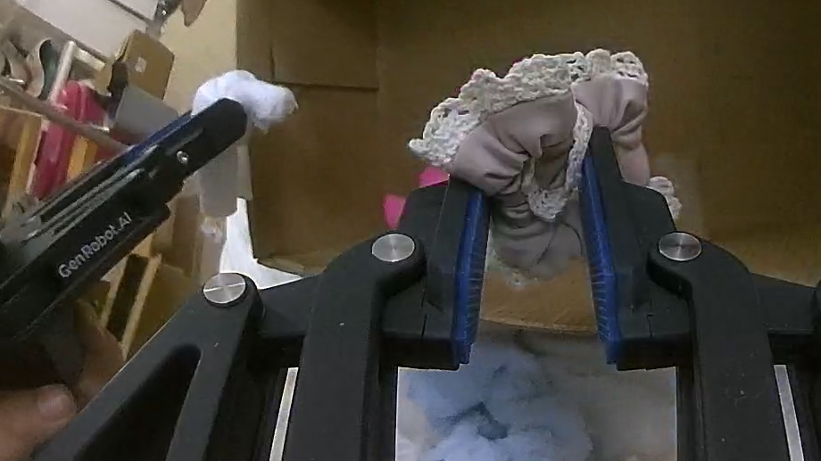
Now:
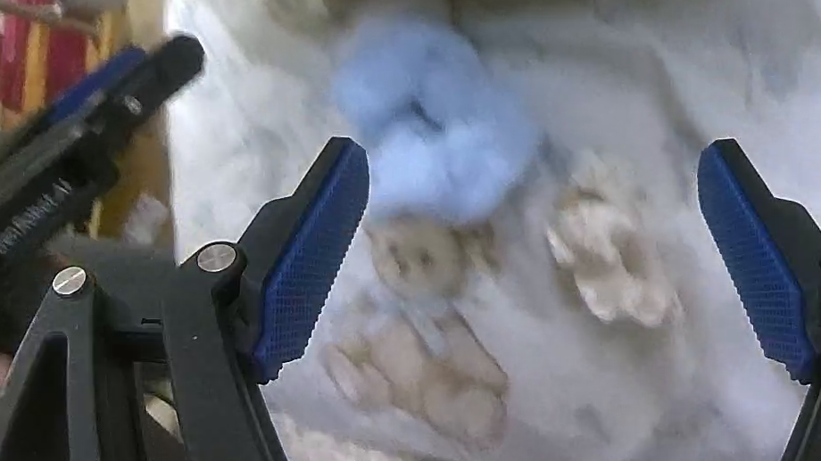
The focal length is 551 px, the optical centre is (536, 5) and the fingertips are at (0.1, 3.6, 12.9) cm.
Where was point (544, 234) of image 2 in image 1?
out of view
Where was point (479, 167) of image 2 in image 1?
out of view
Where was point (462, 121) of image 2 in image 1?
[522, 430]
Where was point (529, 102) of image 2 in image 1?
[584, 406]
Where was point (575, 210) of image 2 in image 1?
out of view
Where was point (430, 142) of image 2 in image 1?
[493, 439]
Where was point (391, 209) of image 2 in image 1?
out of view
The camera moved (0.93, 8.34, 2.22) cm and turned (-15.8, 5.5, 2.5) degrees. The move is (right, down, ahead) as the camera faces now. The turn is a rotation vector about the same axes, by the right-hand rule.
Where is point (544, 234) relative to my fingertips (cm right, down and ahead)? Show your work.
Same point in image 1: out of view, so can't triangulate
Estimated depth ≈ 21.1 cm
Right of the camera ≈ 0.3 cm
Down from the camera ≈ 9.4 cm
From the fingertips = (right, down, depth) − fingertips = (0.3, 9.4, 21.1) − (0.1, 3.6, 12.9) = (0.2, 5.8, 8.2) cm
Between the fingers? no
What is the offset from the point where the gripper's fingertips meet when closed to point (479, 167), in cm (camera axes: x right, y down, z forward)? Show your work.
Same point in image 1: out of view, so can't triangulate
Estimated depth ≈ 19.6 cm
Right of the camera ≈ -2.1 cm
Down from the camera ≈ 5.9 cm
From the fingertips = (right, down, depth) − fingertips = (-2.1, 5.9, 19.6) − (0.1, 3.6, 12.9) = (-2.2, 2.3, 6.7) cm
Between the fingers? no
